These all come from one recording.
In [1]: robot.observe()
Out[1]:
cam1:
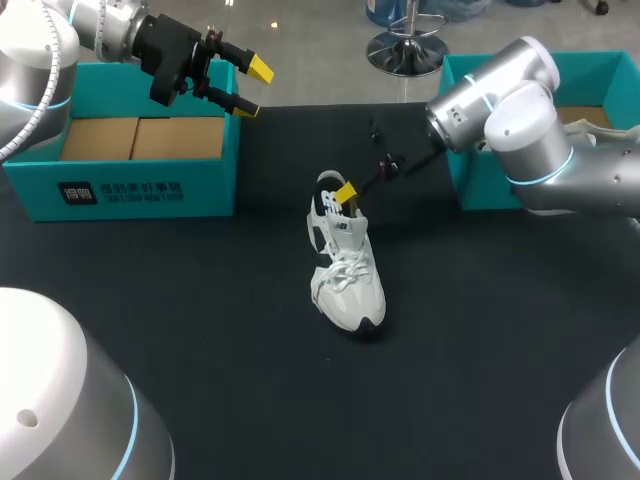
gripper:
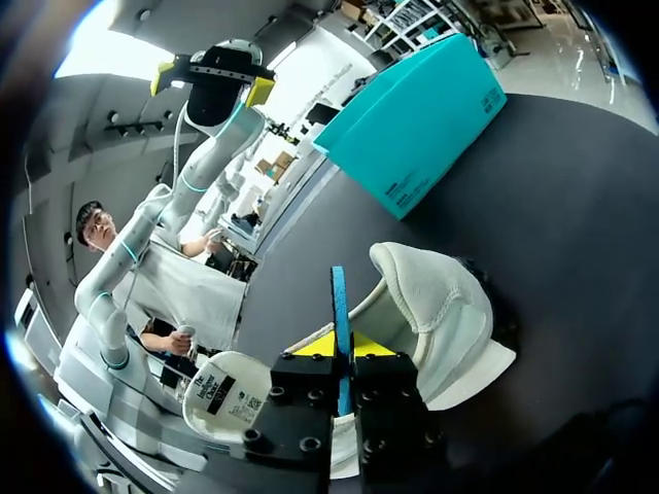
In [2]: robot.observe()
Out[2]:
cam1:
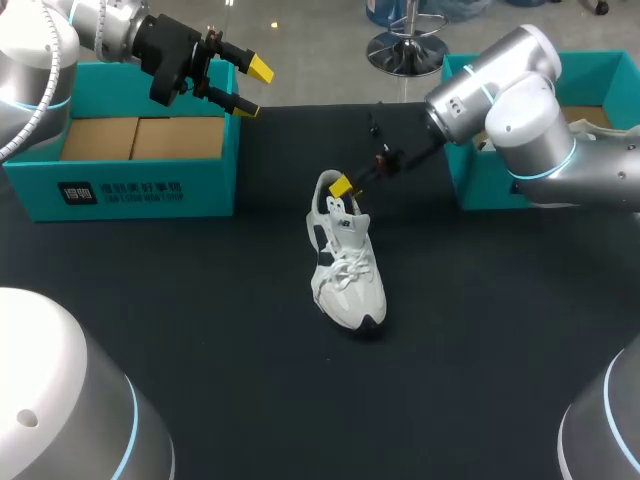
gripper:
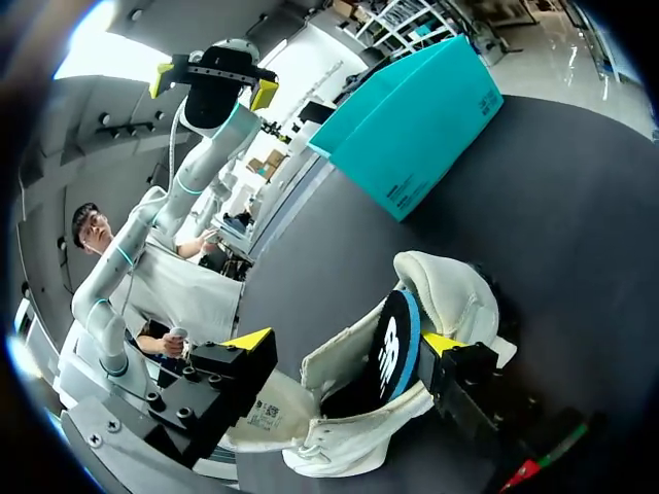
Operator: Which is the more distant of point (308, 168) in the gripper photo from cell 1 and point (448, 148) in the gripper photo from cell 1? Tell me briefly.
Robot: point (308, 168) in the gripper photo from cell 1
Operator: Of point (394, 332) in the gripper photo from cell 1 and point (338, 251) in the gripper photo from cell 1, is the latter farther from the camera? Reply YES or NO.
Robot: YES
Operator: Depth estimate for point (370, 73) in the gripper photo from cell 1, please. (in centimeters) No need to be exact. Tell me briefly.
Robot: Its depth is about 341 cm.
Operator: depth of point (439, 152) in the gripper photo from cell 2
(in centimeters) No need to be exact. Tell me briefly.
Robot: The depth is 26 cm.
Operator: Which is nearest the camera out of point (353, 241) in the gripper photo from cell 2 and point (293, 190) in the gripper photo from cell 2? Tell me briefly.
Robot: It's point (353, 241) in the gripper photo from cell 2.
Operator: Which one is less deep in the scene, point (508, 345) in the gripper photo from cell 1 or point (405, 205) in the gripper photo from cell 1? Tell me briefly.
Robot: Point (508, 345) in the gripper photo from cell 1, by the look of it.
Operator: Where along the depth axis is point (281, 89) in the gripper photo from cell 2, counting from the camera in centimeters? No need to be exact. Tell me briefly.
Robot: Point (281, 89) in the gripper photo from cell 2 sits about 333 cm away.
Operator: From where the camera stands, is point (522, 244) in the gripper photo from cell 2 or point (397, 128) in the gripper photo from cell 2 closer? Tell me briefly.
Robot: The closer one is point (522, 244) in the gripper photo from cell 2.
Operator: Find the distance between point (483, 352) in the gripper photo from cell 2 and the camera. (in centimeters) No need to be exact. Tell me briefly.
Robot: 7 cm or so.
